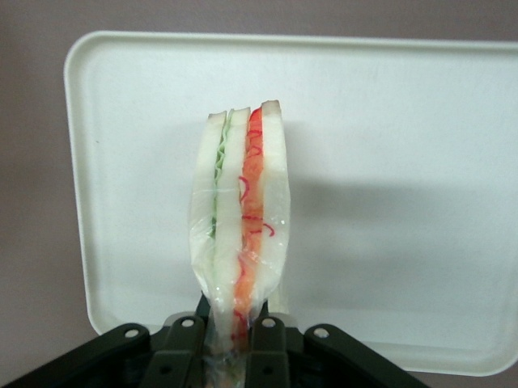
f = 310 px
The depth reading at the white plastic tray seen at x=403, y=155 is 9.5 in.
